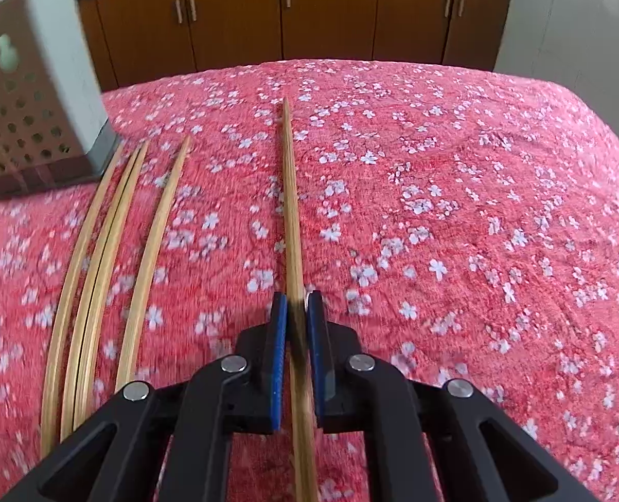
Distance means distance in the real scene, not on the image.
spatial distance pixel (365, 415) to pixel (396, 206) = 126 mm
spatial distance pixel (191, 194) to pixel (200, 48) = 1275 mm
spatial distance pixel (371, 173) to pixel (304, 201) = 48 mm
